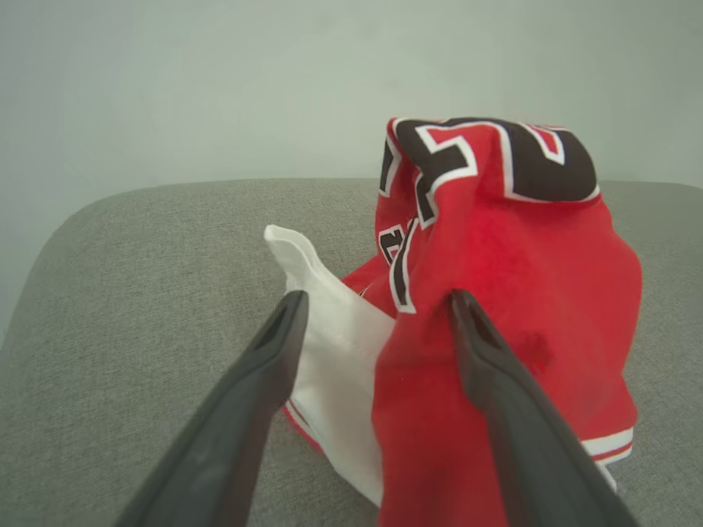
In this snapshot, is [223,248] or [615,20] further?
[615,20]

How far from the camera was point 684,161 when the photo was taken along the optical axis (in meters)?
0.539

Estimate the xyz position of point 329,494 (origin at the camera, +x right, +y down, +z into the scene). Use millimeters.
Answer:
(-9, 91, 136)

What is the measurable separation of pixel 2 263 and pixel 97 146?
0.201 meters

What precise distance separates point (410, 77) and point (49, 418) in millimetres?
396

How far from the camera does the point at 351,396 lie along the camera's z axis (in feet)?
0.407

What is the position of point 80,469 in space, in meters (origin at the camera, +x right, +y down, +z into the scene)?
(-0.109, 0.083, 0.146)

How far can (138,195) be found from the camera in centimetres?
28.9

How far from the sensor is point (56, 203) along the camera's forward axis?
1.338ft

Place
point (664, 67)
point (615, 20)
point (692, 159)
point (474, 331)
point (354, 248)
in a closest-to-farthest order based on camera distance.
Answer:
point (474, 331) < point (354, 248) < point (615, 20) < point (664, 67) < point (692, 159)

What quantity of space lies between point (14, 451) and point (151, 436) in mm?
61

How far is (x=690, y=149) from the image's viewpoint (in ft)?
1.714

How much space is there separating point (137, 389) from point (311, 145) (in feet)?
1.035

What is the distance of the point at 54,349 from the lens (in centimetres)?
19.1

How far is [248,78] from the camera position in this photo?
36.1 cm

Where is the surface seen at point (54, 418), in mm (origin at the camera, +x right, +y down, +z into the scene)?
(-131, 69, 164)

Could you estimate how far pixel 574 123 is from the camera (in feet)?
1.499

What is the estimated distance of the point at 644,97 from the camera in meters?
0.447

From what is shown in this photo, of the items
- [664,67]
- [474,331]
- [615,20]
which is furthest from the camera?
[664,67]

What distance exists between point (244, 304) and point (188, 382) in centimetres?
5.1

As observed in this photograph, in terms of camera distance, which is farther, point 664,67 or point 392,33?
point 664,67

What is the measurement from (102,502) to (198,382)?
55 millimetres

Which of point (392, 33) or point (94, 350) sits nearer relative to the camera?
point (94, 350)
